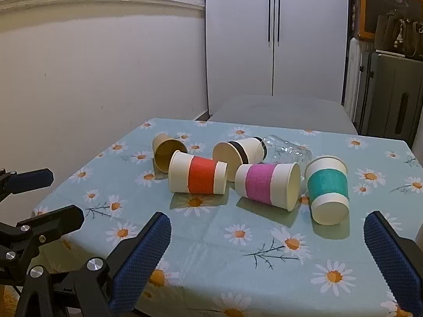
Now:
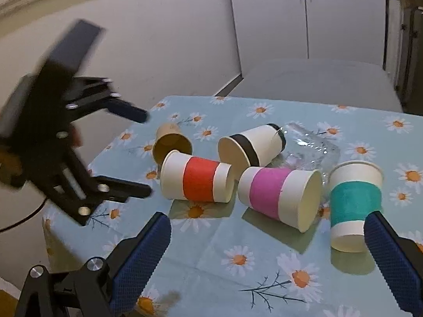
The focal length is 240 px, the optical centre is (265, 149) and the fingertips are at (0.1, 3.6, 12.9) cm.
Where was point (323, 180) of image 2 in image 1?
[301, 175]
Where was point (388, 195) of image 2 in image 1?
[352, 188]
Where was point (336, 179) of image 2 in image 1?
[312, 169]
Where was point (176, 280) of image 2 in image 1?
[185, 252]
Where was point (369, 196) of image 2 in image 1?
[340, 180]
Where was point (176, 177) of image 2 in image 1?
[182, 170]
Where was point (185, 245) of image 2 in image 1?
[190, 225]
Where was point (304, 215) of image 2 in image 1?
[291, 196]
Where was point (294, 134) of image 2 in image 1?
[275, 142]
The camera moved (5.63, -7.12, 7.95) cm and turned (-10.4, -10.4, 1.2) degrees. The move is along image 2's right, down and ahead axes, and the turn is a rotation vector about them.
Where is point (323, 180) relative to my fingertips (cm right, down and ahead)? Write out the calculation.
In image 1: (301, 175)
Lens distortion: small
Without the rotation = (301, 175) rotated by (10.4, 10.4, -1.2) degrees = (347, 130)
Parallax in y = 130 - 180 = -50 px
Pixels from centre = 130 - 149 = -19 px
Depth = (focal length · move down - pixels from centre · move ahead) / parallax = (240 · (-7.12) - (-19) · 7.95) / (-50) = (-1708.8 - (-151.05)) / (-50) = -1557.75 / (-50) = 31.2 cm
Right of the camera ≈ 7.8 cm
Down from the camera ≈ 4.1 cm
From the fingertips = (right, down, depth) - fingertips = (7.8, 4.1, 31.2) - (0.1, 3.6, 12.9) = (7.7, 0.5, 18.3) cm
Between the fingers? no
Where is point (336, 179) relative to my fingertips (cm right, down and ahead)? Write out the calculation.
In image 1: (312, 169)
Lens distortion: small
Without the rotation = (312, 169) rotated by (10.4, 10.4, -1.2) degrees = (360, 124)
Parallax in y = 124 - 179 = -55 px
Pixels from centre = 124 - 149 = -25 px
Depth = (focal length · move down - pixels from centre · move ahead) / parallax = (240 · (-7.12) - (-25) · 7.95) / (-55) = (-1708.8 - (-198.75)) / (-55) = -1510.05 / (-55) = 27.5 cm
Right of the camera ≈ 8.5 cm
Down from the camera ≈ 3.6 cm
From the fingertips = (right, down, depth) - fingertips = (8.5, 3.6, 27.5) - (0.1, 3.6, 12.9) = (8.4, 0.0, 14.6) cm
Between the fingers? no
